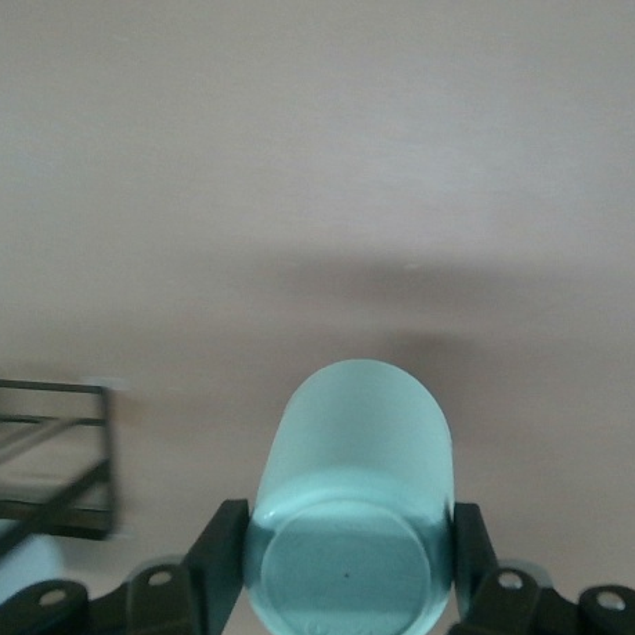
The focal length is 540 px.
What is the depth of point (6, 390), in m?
0.426
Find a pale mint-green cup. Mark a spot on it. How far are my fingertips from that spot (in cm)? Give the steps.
Where the fingertips would meet: at (354, 529), depth ≈ 16.4 cm
Pale mint-green cup: at (347, 547), depth ≈ 13.5 cm
Ahead = object depth - fingertip depth = 13.5 - 16.4 = -2.9 cm
Right of the fingertips ≈ 0.0 cm
Down from the fingertips ≈ -0.6 cm
Distance = √(ahead² + right² + down²) = √((-2.9)² + 0.0² + (-0.6)²) = 3.0 cm
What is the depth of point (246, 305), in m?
0.401
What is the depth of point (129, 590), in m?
0.111
